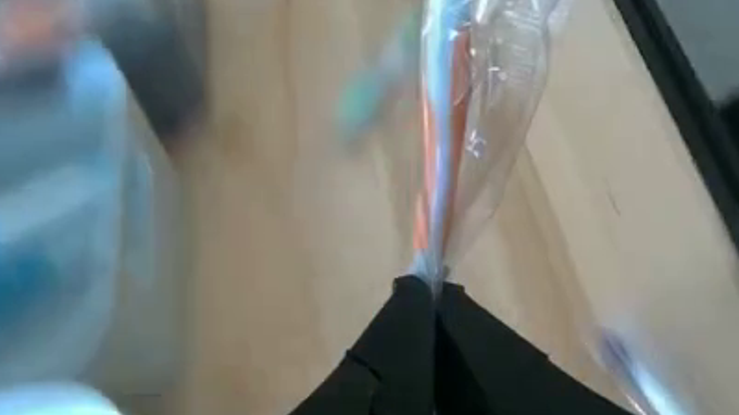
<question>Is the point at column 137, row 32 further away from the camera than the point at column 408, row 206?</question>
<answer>yes</answer>
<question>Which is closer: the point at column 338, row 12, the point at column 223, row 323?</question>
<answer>the point at column 223, row 323</answer>
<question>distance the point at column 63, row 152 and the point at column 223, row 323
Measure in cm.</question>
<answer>around 11.8 centimeters</answer>
